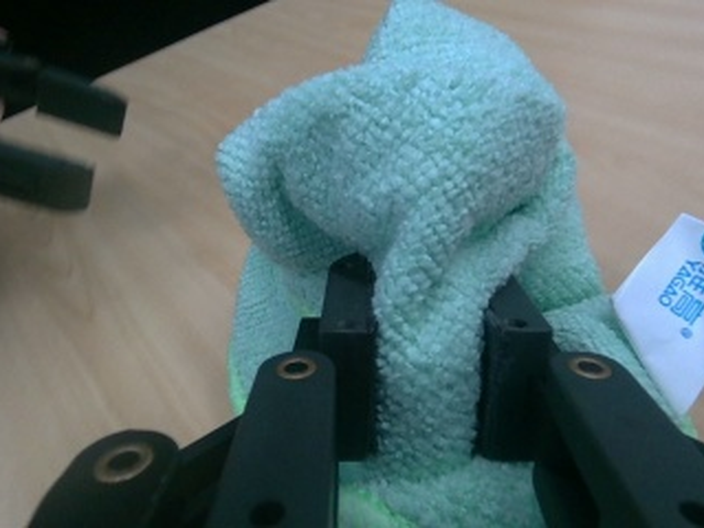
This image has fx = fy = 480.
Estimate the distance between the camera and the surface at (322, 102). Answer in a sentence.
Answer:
The distance between the lens and the surface at (322, 102) is 3.1 in.
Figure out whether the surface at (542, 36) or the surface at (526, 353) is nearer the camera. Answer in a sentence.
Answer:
Comparing the surface at (526, 353) and the surface at (542, 36), the smaller distance from the camera belongs to the surface at (526, 353).
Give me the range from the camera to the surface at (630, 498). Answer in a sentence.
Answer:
The photo places the surface at (630, 498) at a depth of 1.8 in.
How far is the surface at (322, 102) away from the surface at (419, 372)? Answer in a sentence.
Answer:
The direct distance between the surface at (322, 102) and the surface at (419, 372) works out to 1.8 in.
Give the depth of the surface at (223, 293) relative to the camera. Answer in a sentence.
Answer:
The range from the camera to the surface at (223, 293) is 8.8 in.
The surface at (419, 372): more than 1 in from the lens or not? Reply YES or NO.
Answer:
YES
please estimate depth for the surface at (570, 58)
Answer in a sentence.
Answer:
The distance from the camera to the surface at (570, 58) is 12.2 in.
